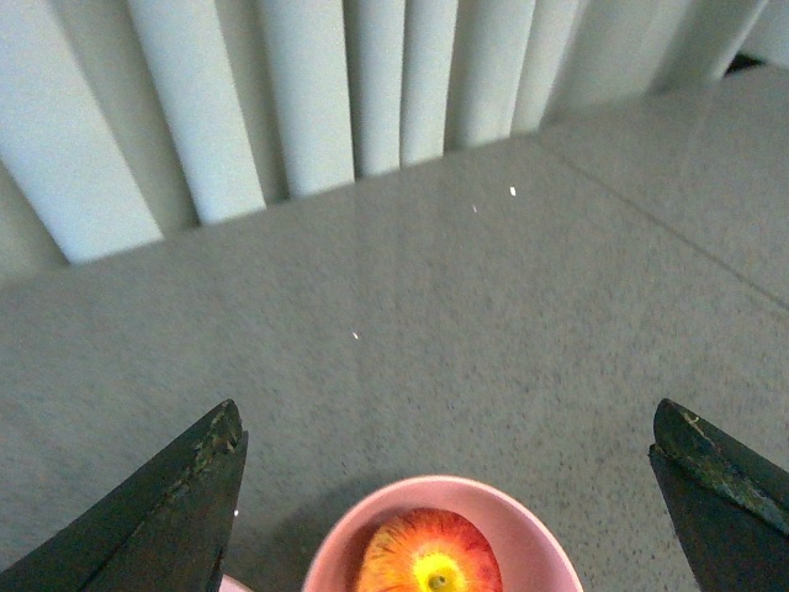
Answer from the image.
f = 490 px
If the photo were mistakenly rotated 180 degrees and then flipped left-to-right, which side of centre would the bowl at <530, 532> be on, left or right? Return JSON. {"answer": "right"}
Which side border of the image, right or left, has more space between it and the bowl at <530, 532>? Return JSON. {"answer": "left"}
